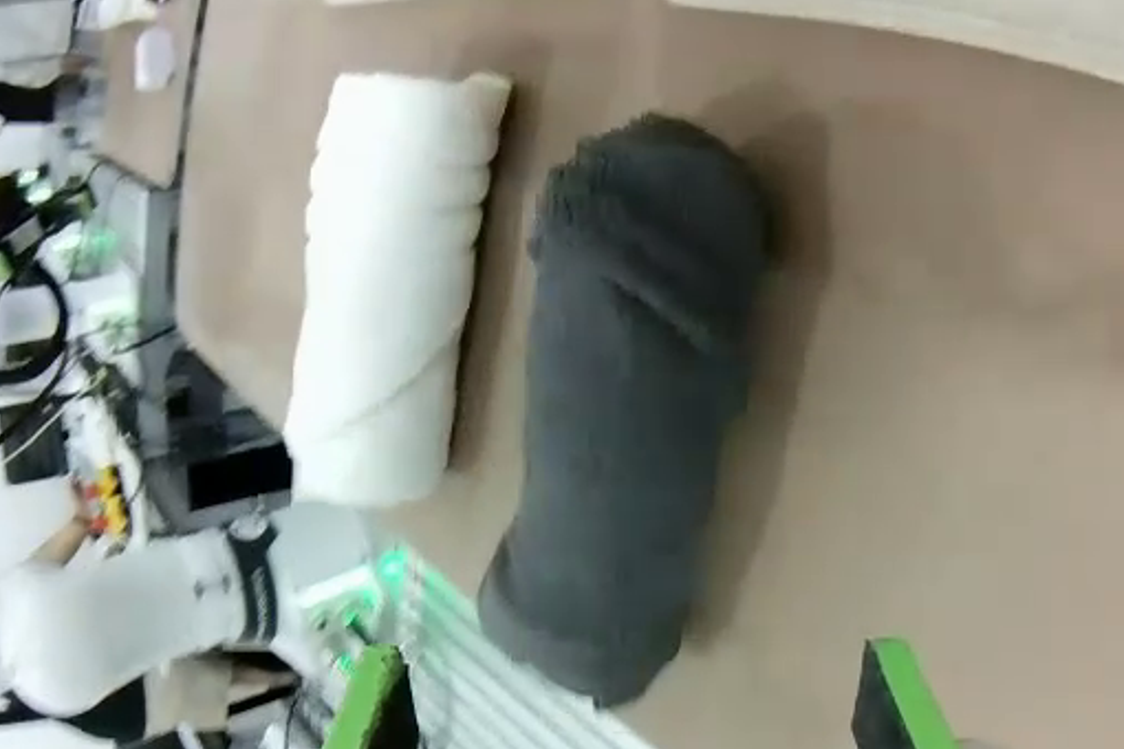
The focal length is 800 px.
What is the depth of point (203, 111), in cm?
64.4
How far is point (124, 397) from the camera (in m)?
1.648
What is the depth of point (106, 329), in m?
1.494
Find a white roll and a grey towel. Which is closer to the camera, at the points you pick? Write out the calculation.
White roll: at (397, 179), depth ≈ 32.3 cm
Grey towel: at (649, 245), depth ≈ 23.3 cm
Comparison: 23.3 < 32.3
Answer: grey towel
